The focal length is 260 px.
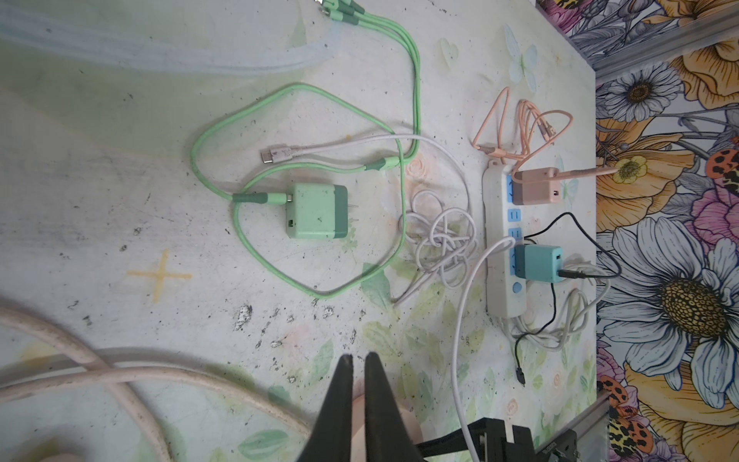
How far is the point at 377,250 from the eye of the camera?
0.262m

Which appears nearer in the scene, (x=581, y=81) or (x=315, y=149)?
(x=315, y=149)

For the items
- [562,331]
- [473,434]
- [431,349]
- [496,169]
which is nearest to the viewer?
[473,434]

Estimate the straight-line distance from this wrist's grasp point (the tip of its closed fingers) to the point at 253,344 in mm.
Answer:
136

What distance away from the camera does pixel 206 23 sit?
187 mm

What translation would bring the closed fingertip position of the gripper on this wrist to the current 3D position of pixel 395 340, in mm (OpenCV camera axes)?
(37, 65, 177)

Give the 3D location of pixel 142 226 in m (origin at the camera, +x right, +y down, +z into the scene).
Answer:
(-0.138, 0.003, 0.165)

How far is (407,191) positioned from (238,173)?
16.9cm

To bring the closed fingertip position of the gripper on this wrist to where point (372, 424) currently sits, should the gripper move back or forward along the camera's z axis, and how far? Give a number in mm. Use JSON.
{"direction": "back", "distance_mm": 28}

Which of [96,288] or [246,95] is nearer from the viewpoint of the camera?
[96,288]

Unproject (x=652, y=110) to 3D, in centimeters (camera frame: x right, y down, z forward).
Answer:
(66.1, -23.5, 58.4)

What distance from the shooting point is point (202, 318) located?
18.1cm

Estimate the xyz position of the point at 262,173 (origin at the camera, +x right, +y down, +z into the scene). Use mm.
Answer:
(-75, -35, 199)

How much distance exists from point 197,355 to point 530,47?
24.04 inches

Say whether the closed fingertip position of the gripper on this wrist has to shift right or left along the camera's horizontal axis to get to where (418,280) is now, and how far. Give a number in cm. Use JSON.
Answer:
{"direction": "right", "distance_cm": 6.5}

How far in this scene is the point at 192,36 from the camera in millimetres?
182

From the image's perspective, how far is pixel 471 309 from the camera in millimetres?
341

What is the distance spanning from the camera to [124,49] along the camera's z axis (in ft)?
0.533

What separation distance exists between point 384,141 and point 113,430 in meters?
0.285

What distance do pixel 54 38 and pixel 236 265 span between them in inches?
6.22

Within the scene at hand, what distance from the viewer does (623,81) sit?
2.065 ft

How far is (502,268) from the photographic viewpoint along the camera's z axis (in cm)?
33.9

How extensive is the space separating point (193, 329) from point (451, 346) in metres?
0.276

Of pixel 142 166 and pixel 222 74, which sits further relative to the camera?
pixel 222 74

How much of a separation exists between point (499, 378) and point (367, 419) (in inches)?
15.41

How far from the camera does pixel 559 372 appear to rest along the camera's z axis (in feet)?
1.548

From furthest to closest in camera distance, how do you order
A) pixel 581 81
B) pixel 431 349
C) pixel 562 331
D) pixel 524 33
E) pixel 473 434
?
pixel 581 81
pixel 562 331
pixel 524 33
pixel 431 349
pixel 473 434
